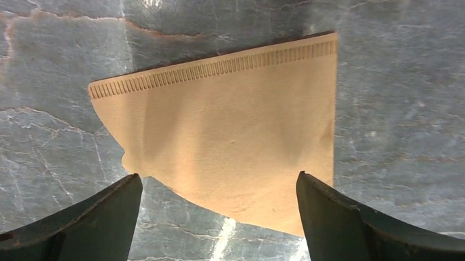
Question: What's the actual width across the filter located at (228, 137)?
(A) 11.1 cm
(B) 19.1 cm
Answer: A

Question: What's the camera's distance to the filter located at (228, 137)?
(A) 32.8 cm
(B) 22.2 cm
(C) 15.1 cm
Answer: C

